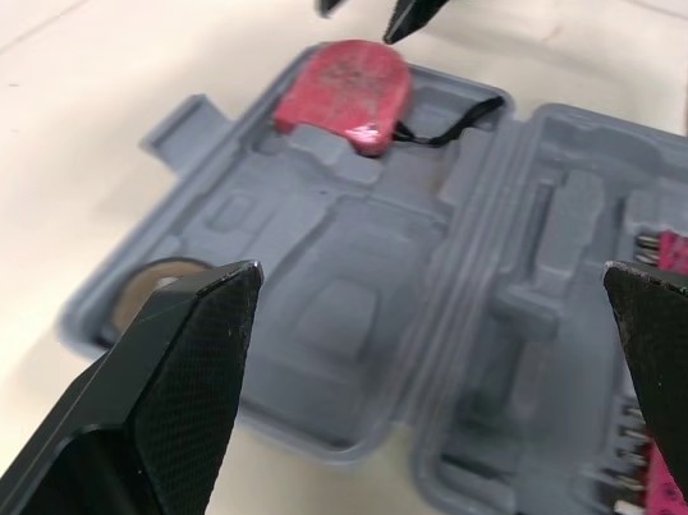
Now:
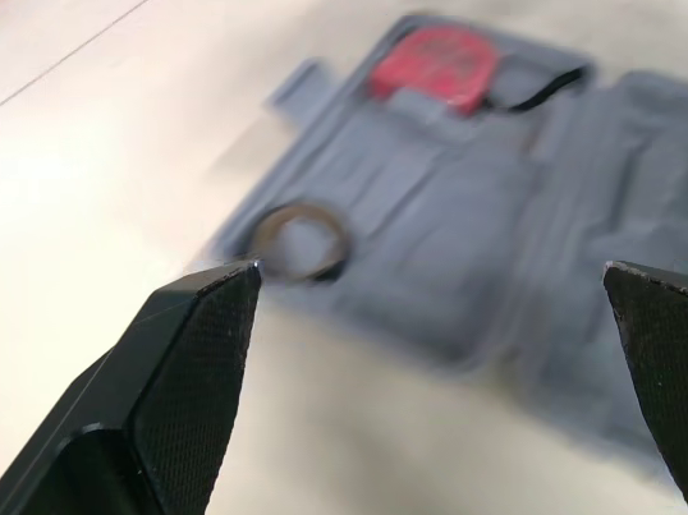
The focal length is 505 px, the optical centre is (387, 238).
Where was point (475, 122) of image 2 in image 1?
[381, 160]
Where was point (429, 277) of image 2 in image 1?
[320, 340]
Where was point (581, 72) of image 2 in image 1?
[494, 107]
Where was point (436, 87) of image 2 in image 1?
[339, 124]
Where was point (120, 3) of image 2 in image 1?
[3, 37]
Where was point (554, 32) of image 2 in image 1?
[470, 67]
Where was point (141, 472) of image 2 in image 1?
on the gripper
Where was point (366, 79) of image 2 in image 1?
[264, 115]
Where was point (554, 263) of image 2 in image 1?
[460, 319]
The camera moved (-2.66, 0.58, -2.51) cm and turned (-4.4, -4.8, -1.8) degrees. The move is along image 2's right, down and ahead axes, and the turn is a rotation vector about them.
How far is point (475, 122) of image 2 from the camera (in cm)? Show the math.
Match in image 1: (381, 160)
Lens distortion: small
Without the rotation = (381, 160) rotated by (4.4, 4.8, 1.8) degrees = (427, 120)
Shift in x = 427 - 475 = -48 px
Pixels from centre = 427 - 387 = 40 px
Depth = (focal length · move right - pixels from centre · move ahead) / shift = (505 · (-2.66) - 40 · (-2.51)) / (-48) = (-1343.3 - (-100.4)) / (-48) = -1242.9 / (-48) = 25.9 cm
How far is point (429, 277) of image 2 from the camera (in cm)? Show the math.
Match in image 1: (320, 340)
Lens distortion: small
Without the rotation = (320, 340) rotated by (4.4, 4.8, 1.8) degrees = (361, 298)
Shift in x = 361 - 429 = -68 px
Pixels from centre = 361 - 387 = -26 px
Depth = (focal length · move right - pixels from centre · move ahead) / shift = (505 · (-2.66) - (-26) · (-2.51)) / (-68) = (-1343.3 - 65.26) / (-68) = -1408.56 / (-68) = 20.7 cm
